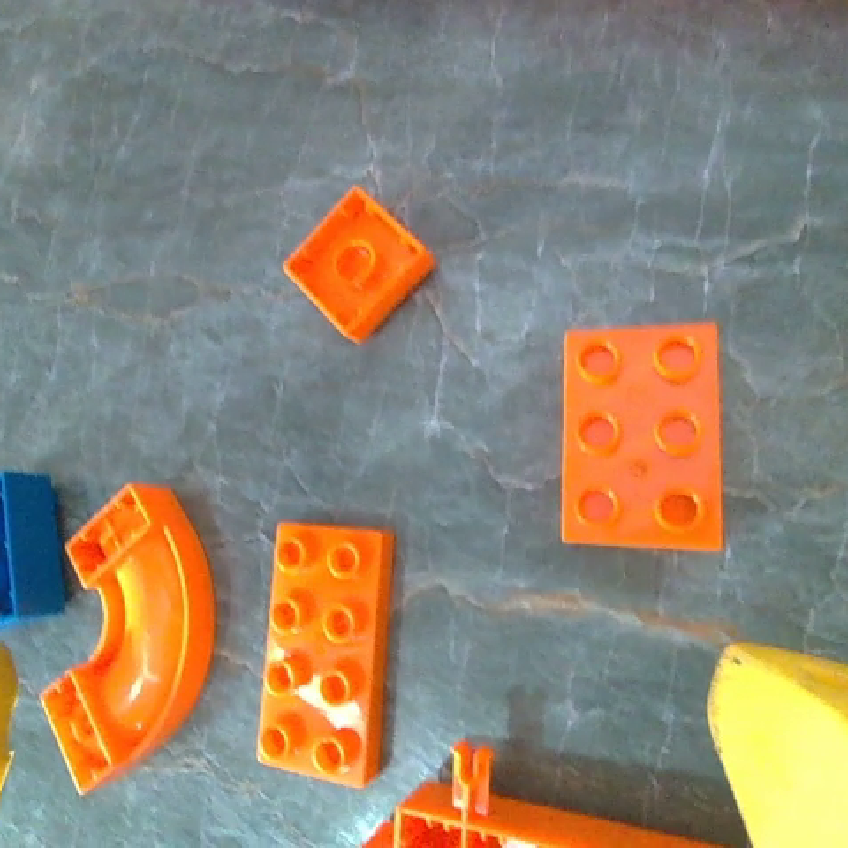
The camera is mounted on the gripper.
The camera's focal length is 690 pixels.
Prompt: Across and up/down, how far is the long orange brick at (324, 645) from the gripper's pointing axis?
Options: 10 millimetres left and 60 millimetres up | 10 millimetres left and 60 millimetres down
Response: 10 millimetres left and 60 millimetres down

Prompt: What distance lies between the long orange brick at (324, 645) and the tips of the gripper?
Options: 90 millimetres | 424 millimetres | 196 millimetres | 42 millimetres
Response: 90 millimetres

